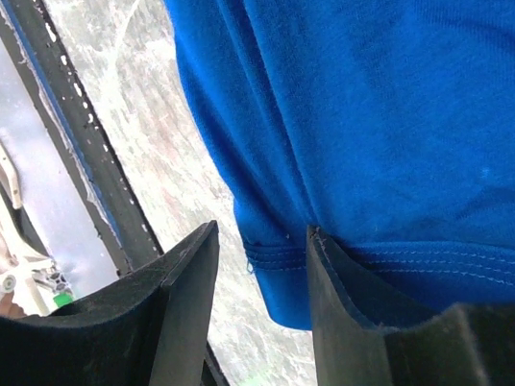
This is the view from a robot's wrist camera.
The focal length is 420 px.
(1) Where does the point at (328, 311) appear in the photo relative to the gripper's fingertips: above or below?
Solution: In the photo, the point at (328, 311) is below the gripper's fingertips.
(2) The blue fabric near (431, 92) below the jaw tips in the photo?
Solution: No.
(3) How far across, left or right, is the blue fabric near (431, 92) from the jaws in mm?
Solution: My estimate is 41 millimeters to the right.
